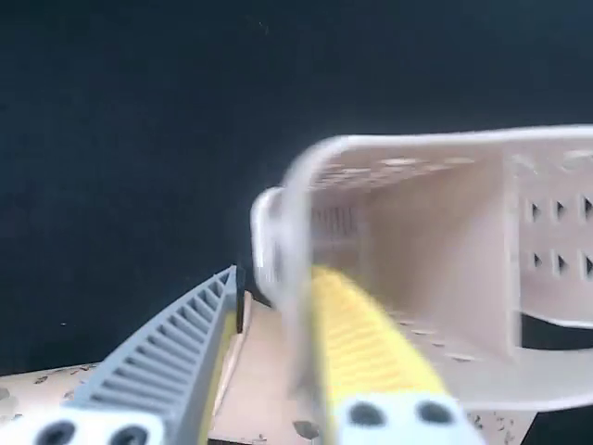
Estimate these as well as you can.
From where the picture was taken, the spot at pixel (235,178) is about 0.275 m away.
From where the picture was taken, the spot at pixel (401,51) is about 0.315 m away.
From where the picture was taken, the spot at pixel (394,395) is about 0.080 m away.
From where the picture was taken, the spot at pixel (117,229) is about 0.258 m away.
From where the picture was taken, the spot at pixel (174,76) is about 0.286 m away.
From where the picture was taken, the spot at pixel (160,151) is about 0.272 m away.
